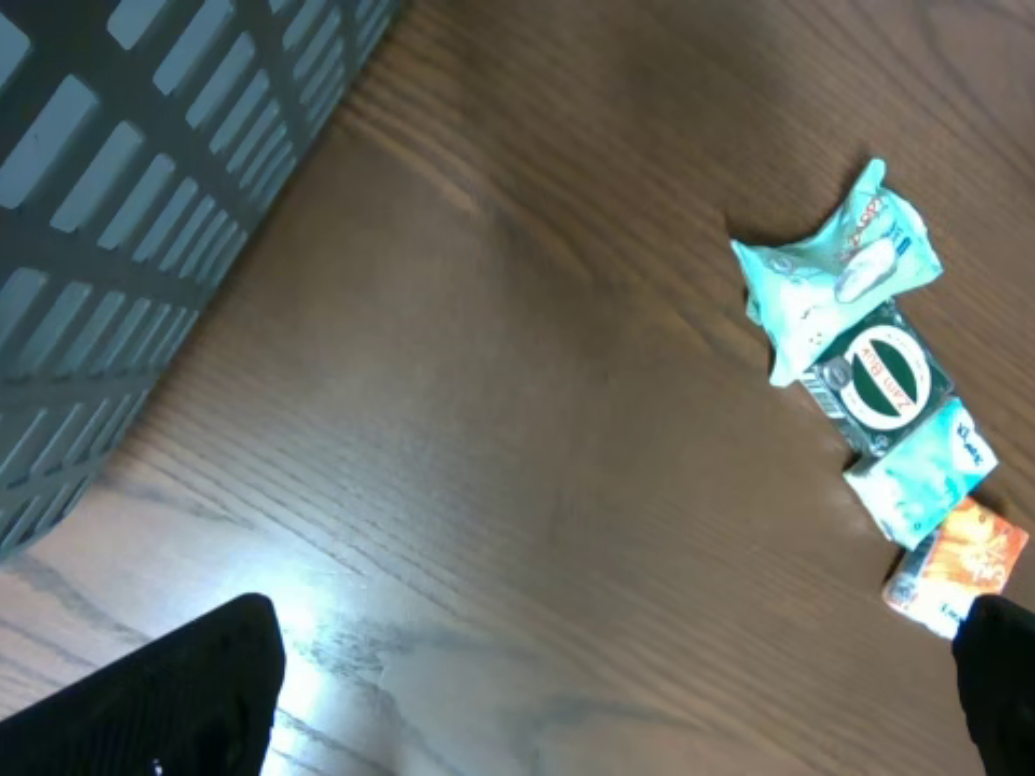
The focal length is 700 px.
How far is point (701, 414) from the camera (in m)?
0.38
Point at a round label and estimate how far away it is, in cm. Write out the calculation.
Position in the image: (893, 378)
Opposite edges: (886, 326), (886, 430)
Size in pixels = 430 - 326 = 104 px
Real size ≈ 5.6 cm
Depth = focal length · real size / size in pixels = 700 · 5.6 / 104 = 37.7 cm
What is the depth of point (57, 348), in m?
0.20
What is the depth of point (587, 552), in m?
0.36
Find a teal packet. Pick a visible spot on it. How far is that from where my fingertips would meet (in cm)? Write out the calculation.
Where the fingertips would meet: pixel (606, 637), depth ≈ 9.5 cm
Teal packet: pixel (820, 281), depth ≈ 35.5 cm
Ahead = object depth - fingertip depth = 35.5 - 9.5 = 26.0 cm
Right of the fingertips ≈ 10.6 cm
Down from the fingertips ≈ -8.9 cm
Total distance = √(ahead² + right² + down²) = √(26.0² + 10.6² + (-8.9)²) = 29.5 cm
